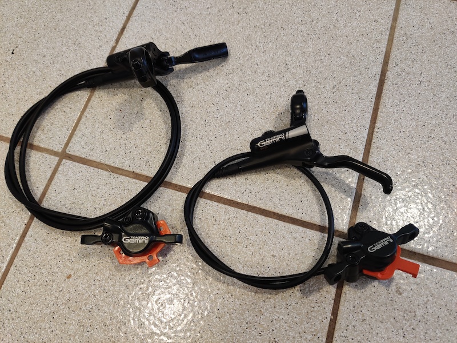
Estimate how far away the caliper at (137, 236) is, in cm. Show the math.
Endpoints: (80, 243), (182, 236)
Physical size ≈ 9.2 cm
Size in the image = √((182 − 80)² + (243 − 236)²) = 102 px
Focal length ≈ 360 px
Depth = focal length × physical size ÷ size in the image = 360 × 9.2 ÷ 102 = 32.5 cm
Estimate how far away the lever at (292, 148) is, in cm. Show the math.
Endpoints: (216, 172), (392, 189)
Physical size ≈ 17.0 cm
Size in the image = √((392 − 216)² + (189 − 172)²) = 177 px
Depth = focal length × physical size ÷ size in the image = 360 × 17.0 ÷ 177 = 34.6 cm
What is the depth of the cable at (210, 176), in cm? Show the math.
Endpoints: (185, 220), (334, 220)
Physical size ≈ 13.9 cm
Size in the image = 334 − 185 = 149 px
Depth = focal length × physical size ÷ size in the image = 360 × 13.9 ÷ 149 = 33.6 cm
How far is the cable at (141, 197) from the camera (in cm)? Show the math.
Endpoints: (8, 147), (179, 147)
Physical size ≈ 17.5 cm
Size in the image = 179 − 8 = 171 px
Depth = focal length × physical size ÷ size in the image = 360 × 17.5 ÷ 171 = 36.8 cm
